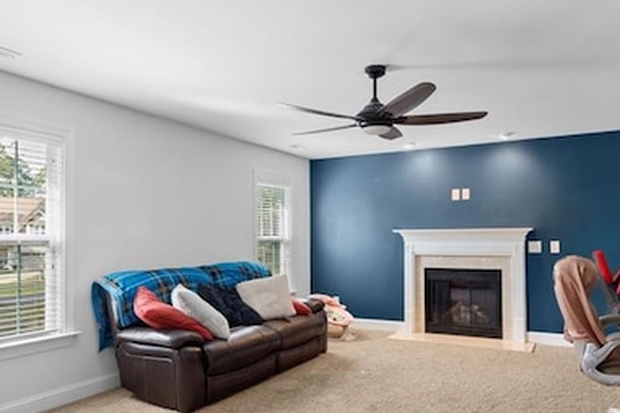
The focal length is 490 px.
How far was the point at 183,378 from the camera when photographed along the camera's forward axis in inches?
136

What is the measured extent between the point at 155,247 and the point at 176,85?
1.62m

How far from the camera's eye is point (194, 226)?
17.1ft

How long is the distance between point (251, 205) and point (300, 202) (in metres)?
1.16

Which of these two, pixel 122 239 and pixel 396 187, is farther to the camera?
pixel 396 187

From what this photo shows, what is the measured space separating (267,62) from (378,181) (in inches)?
147

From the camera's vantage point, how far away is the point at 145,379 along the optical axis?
3.70 meters

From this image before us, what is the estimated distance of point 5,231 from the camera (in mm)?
3558

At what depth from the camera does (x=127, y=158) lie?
4481 mm

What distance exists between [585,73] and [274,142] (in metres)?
3.49

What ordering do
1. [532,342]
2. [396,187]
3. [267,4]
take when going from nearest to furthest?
[267,4] → [532,342] → [396,187]

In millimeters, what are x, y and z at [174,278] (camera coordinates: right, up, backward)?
(-1241, -681, -4499)

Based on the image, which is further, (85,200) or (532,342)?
(532,342)

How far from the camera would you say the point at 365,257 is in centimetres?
689

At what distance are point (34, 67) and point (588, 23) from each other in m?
3.50

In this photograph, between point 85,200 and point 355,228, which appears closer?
point 85,200

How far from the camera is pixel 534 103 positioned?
430 cm

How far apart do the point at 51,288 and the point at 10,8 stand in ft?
6.89

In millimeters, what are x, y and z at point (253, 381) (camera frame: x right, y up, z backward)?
(-481, -1499, -4060)

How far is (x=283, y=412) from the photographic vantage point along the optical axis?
3.45 metres

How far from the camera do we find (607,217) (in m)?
5.38

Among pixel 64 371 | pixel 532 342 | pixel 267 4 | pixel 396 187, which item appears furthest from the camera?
pixel 396 187

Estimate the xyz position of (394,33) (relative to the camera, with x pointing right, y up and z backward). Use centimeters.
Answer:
(49, 99, -288)
